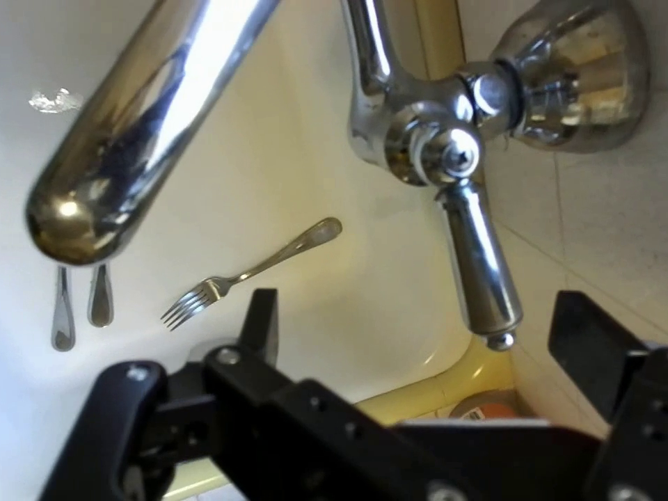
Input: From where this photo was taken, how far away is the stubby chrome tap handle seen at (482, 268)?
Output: 16.2 centimeters.
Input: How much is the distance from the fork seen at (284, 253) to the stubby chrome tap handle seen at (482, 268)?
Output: 40.2 centimeters.
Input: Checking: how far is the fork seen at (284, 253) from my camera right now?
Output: 55.1 centimeters.
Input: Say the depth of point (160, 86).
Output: 13.0 centimeters.
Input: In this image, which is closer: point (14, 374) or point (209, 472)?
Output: Point (209, 472).
